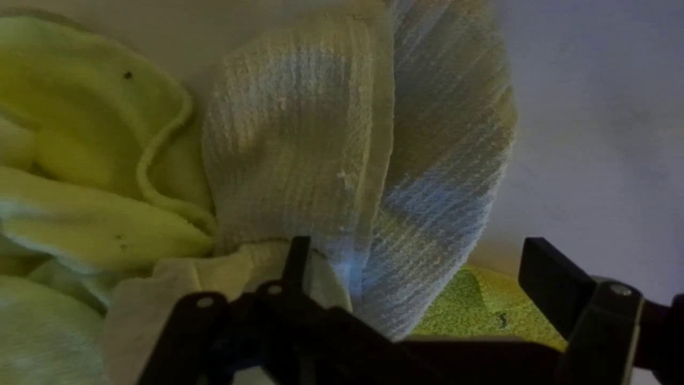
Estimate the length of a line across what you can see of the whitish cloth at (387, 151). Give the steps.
Actual size ≈ 13.7 cm
Edge pixels: (215, 90), (495, 189)
Size in pixels = sqrt((495 - 215)^2 + (189 - 90)^2) = 297 px
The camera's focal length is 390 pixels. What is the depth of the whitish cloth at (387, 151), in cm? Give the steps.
Distance from the camera = focal length * actual size / size in pixels = 390 * 13.7 / 297 = 18.0 cm
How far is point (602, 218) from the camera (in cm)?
22.5
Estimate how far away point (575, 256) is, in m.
0.23
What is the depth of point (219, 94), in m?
0.18
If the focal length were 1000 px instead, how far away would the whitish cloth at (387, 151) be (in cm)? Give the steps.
Distance from the camera = focal length * actual size / size in pixels = 1000 * 13.7 / 297 = 46.1 cm
